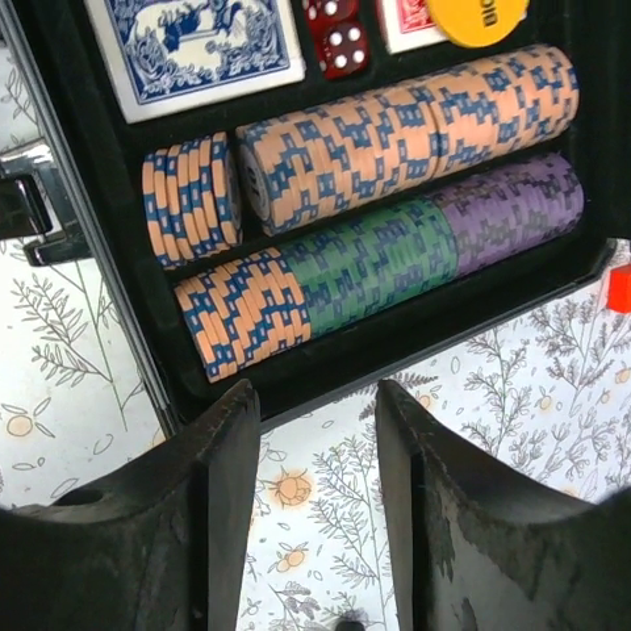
Q: Question for the scene: gripper goes 20 centimetres ahead in its facing direction — is the poker chip at <347, 151> still beyond it?
A: no
Q: How should I move, left or right, to get my gripper in line with the poker chip at <347, 151>? Use a full sentence.
A: In the photo, the poker chip at <347, 151> is found to the right of the gripper.
